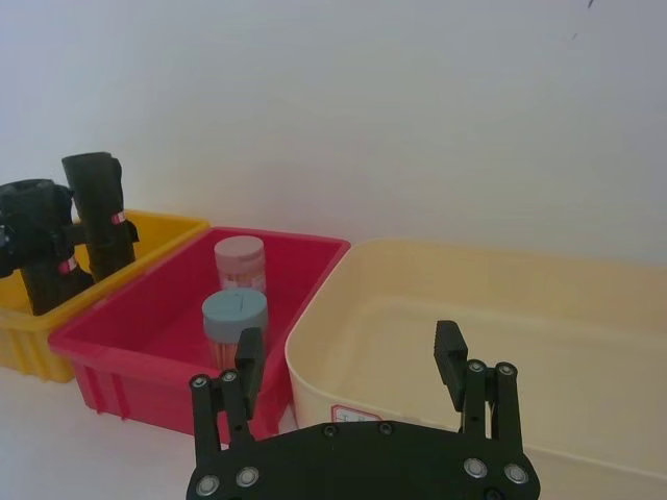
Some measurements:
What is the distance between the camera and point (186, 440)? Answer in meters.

0.305 m

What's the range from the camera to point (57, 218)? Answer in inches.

13.5 in

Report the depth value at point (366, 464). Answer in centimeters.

10.4 cm

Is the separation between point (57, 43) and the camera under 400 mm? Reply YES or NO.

NO

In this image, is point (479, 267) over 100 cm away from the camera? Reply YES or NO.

NO

